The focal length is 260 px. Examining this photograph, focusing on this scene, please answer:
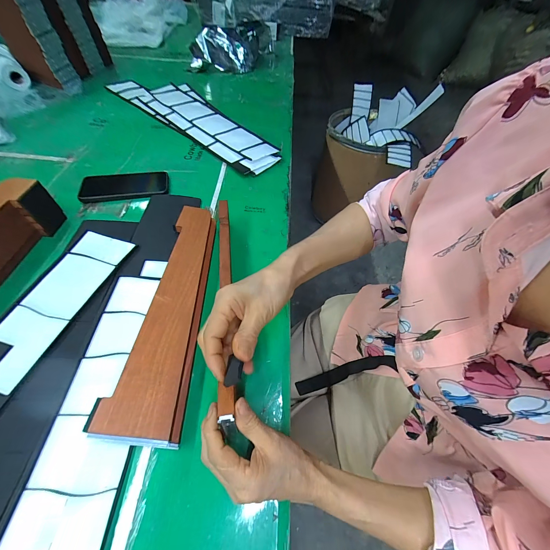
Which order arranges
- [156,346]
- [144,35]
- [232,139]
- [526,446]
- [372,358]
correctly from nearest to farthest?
1. [526,446]
2. [156,346]
3. [372,358]
4. [232,139]
5. [144,35]

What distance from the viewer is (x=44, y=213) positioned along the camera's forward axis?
17.40 inches

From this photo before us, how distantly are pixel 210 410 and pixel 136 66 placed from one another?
1358 millimetres

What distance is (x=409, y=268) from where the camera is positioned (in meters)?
0.228

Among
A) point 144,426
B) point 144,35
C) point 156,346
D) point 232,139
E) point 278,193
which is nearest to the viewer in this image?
point 144,426

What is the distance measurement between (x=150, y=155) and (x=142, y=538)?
2.174 ft

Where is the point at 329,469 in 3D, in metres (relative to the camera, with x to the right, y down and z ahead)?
(0.053, 0.189, 0.251)

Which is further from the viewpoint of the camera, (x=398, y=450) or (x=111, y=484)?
(x=398, y=450)

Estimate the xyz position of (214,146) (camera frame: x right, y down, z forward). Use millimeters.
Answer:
(-147, -313, 626)

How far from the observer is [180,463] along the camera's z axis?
27.4 centimetres

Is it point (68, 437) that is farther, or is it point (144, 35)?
point (144, 35)

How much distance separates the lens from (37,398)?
29.8 cm

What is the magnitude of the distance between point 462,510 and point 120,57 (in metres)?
1.580

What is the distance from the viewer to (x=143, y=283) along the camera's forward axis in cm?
39.8

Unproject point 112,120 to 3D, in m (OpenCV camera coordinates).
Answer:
(-0.438, -0.416, 0.695)

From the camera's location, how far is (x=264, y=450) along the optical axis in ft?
0.770

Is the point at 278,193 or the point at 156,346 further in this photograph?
the point at 278,193

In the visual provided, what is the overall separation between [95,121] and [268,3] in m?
1.100

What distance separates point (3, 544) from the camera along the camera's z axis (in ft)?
0.760

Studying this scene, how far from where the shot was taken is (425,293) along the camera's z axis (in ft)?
0.687

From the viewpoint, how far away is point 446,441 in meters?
0.312

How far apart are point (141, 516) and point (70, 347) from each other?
0.213 m

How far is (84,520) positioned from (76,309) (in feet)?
0.783
